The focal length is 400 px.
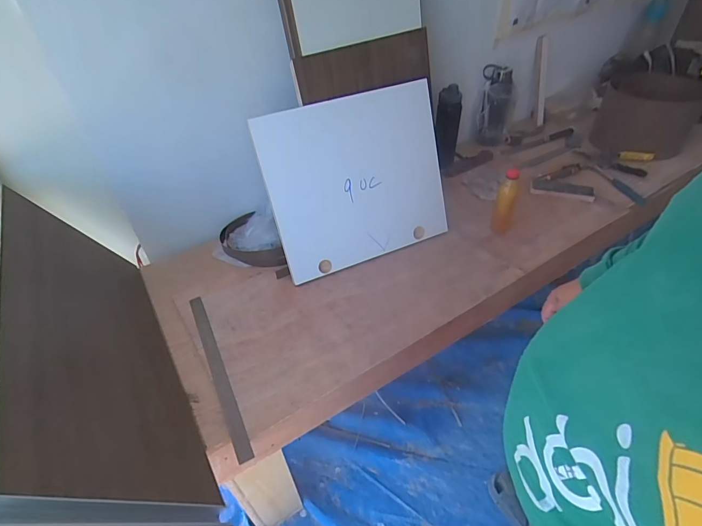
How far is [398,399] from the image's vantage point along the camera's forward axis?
1.441 meters

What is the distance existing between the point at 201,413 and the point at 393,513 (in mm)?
747

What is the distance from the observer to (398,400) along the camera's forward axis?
1436mm

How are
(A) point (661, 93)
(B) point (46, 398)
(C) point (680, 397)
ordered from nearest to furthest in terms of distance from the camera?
(C) point (680, 397)
(B) point (46, 398)
(A) point (661, 93)

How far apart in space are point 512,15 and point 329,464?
1.606m

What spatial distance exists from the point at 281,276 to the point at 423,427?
0.760 meters

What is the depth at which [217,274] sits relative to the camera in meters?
1.050

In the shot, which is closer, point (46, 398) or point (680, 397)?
point (680, 397)

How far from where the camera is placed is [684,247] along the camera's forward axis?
0.787 ft

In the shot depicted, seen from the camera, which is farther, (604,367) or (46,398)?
(46,398)

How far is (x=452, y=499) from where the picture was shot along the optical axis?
3.908 feet

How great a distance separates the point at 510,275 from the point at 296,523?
0.945 meters

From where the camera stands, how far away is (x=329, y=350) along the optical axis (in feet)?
2.766

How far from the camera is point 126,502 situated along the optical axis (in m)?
0.474

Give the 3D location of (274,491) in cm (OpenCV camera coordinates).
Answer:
(-20.0, 60.1, 100.9)

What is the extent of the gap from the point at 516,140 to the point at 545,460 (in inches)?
56.80

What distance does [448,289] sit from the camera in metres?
0.981

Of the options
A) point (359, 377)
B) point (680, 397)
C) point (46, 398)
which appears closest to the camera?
point (680, 397)

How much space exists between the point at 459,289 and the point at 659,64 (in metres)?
1.324

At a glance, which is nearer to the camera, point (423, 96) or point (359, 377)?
point (359, 377)

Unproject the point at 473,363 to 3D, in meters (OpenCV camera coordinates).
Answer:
(0.487, 0.402, 1.575)

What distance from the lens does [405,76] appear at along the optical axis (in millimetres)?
1155

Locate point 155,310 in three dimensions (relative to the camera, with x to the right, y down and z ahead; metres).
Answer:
(-0.480, 0.118, 0.954)
